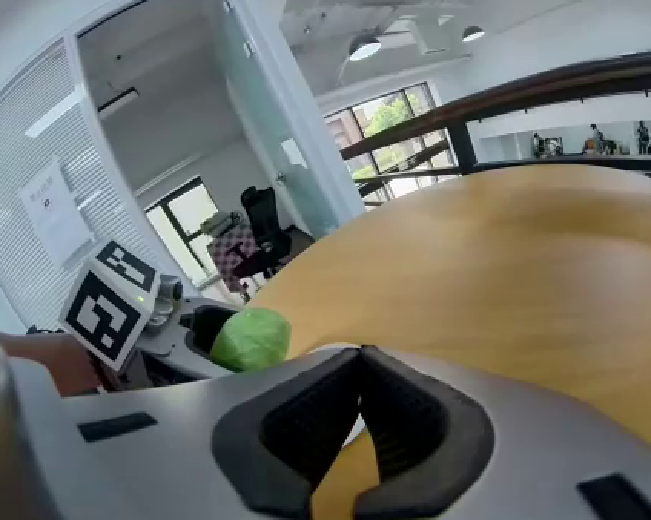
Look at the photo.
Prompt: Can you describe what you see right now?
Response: A gripper with black fingers is in front of a wooden table, with a second gripper holding a green, leafy-looking round object at the left and a glass door opening to a room with a black chair behind.

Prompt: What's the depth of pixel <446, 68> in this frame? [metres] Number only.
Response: 4.70

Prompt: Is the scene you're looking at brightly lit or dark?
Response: Brightly lit.

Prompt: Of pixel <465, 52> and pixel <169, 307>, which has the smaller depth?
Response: pixel <169, 307>

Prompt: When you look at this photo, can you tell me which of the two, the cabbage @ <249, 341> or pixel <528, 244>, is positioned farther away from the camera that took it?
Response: pixel <528, 244>

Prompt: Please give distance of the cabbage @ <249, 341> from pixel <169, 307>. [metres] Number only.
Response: 0.08

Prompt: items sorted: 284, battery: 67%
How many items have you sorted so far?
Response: I have sorted 284 items.

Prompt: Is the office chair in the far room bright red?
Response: No, it's black.

